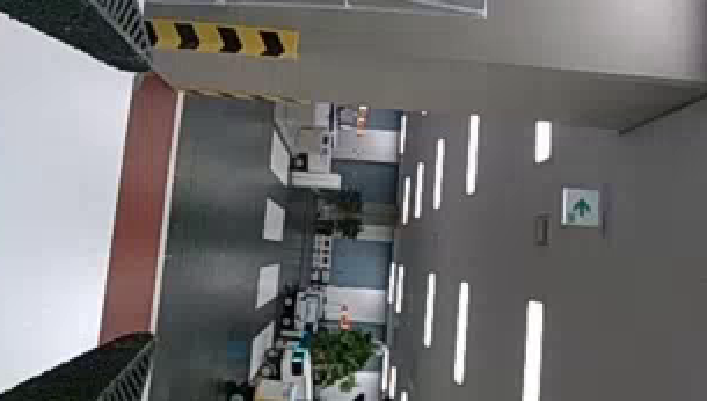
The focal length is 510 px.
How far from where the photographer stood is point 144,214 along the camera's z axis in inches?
113.70

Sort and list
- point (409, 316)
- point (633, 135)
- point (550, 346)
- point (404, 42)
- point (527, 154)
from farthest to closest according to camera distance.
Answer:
point (409, 316), point (527, 154), point (550, 346), point (633, 135), point (404, 42)

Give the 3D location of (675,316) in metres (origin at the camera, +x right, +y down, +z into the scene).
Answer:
(1.564, 0.563, 2.420)

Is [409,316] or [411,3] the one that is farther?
[409,316]

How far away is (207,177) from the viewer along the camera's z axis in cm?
403.5

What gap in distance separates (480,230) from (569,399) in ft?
9.48

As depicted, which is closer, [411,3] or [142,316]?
[411,3]

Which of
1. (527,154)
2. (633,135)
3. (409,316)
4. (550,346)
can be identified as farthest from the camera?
(409,316)

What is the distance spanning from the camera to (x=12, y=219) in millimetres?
425

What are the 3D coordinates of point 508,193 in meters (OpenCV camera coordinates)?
(1.613, -0.072, 5.226)

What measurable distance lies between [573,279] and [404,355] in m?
6.75

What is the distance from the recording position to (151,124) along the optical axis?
2.83 metres

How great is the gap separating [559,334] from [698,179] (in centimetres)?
174.2

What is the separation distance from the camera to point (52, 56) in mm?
463

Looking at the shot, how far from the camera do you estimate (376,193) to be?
11024 millimetres

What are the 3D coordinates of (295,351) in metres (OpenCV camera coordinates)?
(-0.861, 2.235, 7.465)

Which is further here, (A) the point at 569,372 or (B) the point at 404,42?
(A) the point at 569,372

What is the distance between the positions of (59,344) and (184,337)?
3514mm

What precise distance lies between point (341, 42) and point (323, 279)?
8.75m

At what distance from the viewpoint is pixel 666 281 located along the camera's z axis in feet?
8.23

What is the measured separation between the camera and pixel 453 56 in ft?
7.30

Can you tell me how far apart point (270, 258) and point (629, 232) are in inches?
217.73

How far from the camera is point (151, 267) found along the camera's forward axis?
302.6 centimetres
